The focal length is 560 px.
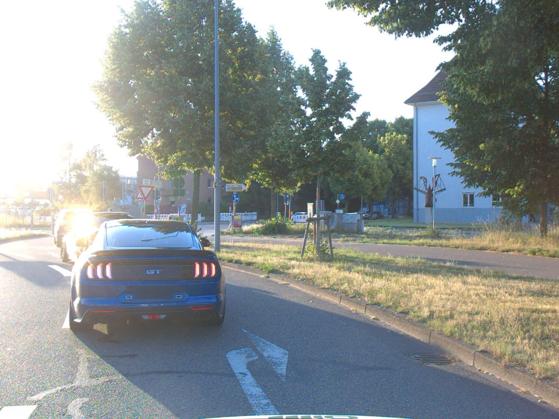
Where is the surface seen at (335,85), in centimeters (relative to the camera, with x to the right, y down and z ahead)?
(165, -346, 1650)

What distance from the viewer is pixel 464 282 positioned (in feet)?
38.9

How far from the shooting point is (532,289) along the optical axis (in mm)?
10585

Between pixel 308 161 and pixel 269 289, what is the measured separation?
16.9 feet

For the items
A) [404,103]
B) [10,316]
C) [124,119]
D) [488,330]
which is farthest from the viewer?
[404,103]

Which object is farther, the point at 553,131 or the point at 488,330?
the point at 553,131

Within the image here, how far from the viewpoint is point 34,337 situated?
23.3ft

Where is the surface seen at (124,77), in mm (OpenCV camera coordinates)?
(-5882, -4773, 21452)

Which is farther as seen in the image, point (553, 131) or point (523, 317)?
point (553, 131)

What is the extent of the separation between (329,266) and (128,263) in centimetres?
930

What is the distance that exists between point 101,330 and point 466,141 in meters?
16.3

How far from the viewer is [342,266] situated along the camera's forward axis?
1446cm

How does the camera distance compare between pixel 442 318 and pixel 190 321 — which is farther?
pixel 442 318

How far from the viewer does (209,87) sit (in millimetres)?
20800

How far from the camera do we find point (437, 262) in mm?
16730

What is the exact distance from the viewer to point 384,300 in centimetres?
937

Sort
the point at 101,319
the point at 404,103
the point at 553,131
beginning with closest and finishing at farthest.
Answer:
the point at 101,319, the point at 553,131, the point at 404,103

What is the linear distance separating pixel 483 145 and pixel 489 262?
5.41 meters

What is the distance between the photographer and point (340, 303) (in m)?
9.83

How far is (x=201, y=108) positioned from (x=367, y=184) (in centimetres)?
5123

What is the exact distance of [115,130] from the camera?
78.9ft

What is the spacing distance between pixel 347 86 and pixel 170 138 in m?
8.12

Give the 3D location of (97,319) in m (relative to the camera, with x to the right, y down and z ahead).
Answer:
(-1.99, 1.15, 6.17)
